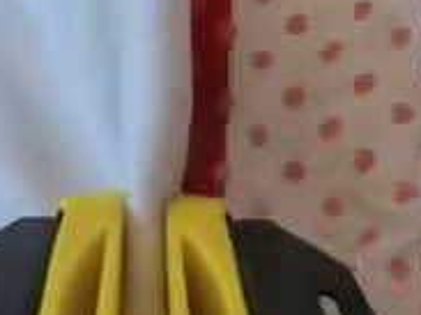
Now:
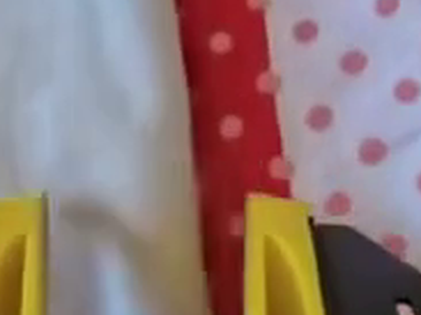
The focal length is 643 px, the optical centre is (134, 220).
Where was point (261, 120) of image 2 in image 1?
[215, 136]
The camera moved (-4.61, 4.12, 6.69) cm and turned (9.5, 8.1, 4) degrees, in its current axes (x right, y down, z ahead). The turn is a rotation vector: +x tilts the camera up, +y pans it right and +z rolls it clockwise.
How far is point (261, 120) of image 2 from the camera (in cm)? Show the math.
Same point in image 1: (215, 136)
Lens distortion: small
Without the rotation = (215, 136) rotated by (-9.5, -8.1, -4) degrees = (121, 241)
Shift in x = 121 - 261 = -140 px
Pixels from centre = 121 - 134 = -13 px
Depth = (focal length * move right - pixels from centre * move ahead) / shift = (643 * (-4.61) - (-13) * 6.69) / (-140) = (-2964.23 - (-86.97)) / (-140) = -2877.26 / (-140) = 20.6 cm
